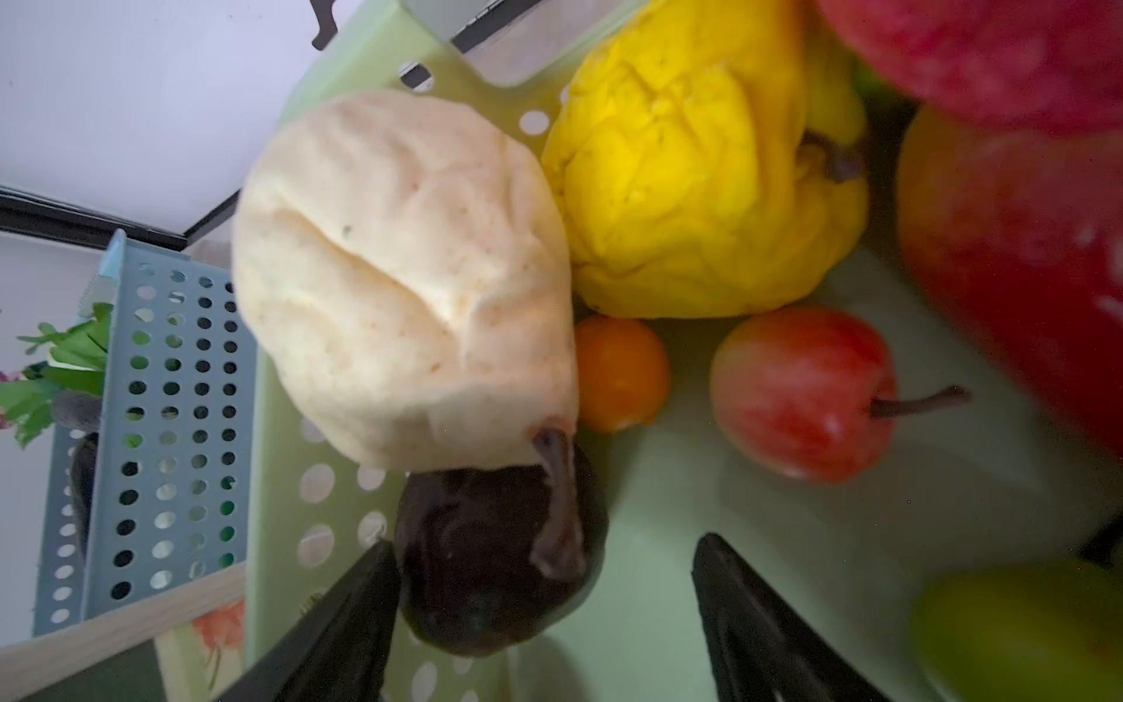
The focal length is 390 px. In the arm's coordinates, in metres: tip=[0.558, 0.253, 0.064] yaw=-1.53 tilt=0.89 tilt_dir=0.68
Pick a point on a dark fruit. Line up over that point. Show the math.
Dark fruit: at (481, 598)
Going straight down, the gripper lands at: (541, 558)
Offset right in the image ≈ -0.004 m
Offset up in the image ≈ -0.005 m
Image right, in the arm's axes = (cos(yaw), sin(yaw)) = (cos(-1.53), sin(-1.53)) = (0.041, -0.999)
Image up, in the arm's axes = (-sin(yaw), cos(yaw)) = (0.999, 0.041)
Move = offset right × image right + offset up × image up = -0.004 × (0.041, -0.999) + (-0.005) × (0.999, 0.041) = (-0.005, 0.004) m
New position = tip + move = (0.558, 0.253) + (-0.005, 0.004) = (0.553, 0.257) m
Distance to move = √((-0.005)² + 0.004²) = 0.006 m
Lined up before moving (within 0.02 m)? 0.006 < 0.02, so yes
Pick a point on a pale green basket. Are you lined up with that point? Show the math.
Pale green basket: at (984, 491)
Going straight down, the gripper lands at: (541, 558)
Offset right in the image ≈ 0.085 m
Offset up in the image ≈ 0.017 m
Image right, in the arm's axes = (cos(yaw), sin(yaw)) = (cos(-1.53), sin(-1.53)) = (0.041, -0.999)
Image up, in the arm's axes = (-sin(yaw), cos(yaw)) = (0.999, 0.041)
Move = offset right × image right + offset up × image up = 0.085 × (0.041, -0.999) + 0.017 × (0.999, 0.041) = (0.020, -0.084) m
New position = tip + move = (0.558, 0.253) + (0.020, -0.084) = (0.578, 0.169) m
Distance to move = √(0.020² + (-0.084)²) = 0.086 m
Lined up (within 0.02 m)? 0.086 ≥ 0.02, so no
